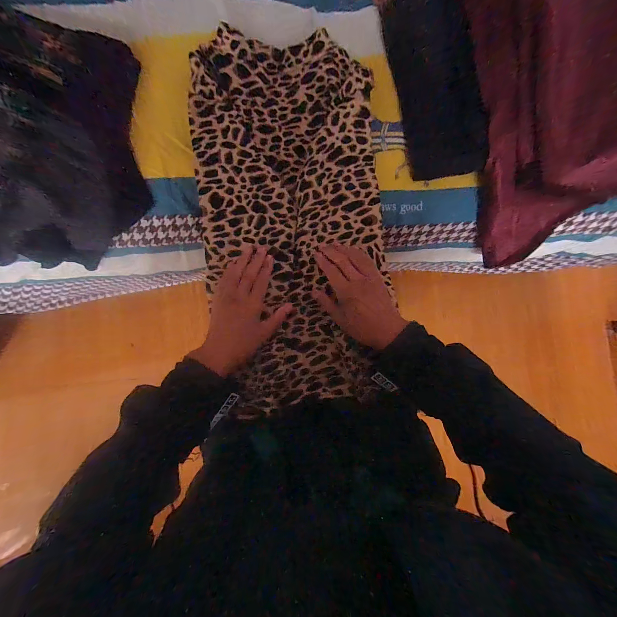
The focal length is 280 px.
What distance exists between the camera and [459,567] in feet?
1.116

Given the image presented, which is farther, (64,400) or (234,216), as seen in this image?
(64,400)

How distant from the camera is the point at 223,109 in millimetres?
418

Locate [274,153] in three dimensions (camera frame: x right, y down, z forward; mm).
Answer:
(-57, -259, 465)

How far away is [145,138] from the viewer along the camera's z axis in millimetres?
451

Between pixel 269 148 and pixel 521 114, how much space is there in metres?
0.379

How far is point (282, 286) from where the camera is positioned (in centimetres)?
43.8

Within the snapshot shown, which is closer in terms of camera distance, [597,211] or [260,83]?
[260,83]

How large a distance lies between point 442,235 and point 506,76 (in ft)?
0.780

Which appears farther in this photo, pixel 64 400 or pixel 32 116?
pixel 64 400

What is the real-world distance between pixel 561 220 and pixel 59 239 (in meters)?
0.870

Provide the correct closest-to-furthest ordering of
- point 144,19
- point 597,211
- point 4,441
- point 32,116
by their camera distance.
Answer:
point 32,116, point 144,19, point 597,211, point 4,441

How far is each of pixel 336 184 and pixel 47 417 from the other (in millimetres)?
1368

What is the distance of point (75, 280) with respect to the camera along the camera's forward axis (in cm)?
60.2

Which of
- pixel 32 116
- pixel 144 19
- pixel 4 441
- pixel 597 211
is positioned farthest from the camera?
pixel 4 441

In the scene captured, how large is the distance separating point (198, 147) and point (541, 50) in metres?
0.495

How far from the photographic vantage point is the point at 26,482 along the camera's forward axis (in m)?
1.010

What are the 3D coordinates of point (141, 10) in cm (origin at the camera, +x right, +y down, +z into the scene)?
(-26.8, -47.8, 44.7)

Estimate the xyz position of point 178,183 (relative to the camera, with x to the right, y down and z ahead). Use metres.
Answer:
(-0.216, -0.207, 0.461)

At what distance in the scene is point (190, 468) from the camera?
15.38 inches

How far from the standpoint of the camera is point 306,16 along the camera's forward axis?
0.475m

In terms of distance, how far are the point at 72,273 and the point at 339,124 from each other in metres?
0.550

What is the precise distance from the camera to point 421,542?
36.9 centimetres
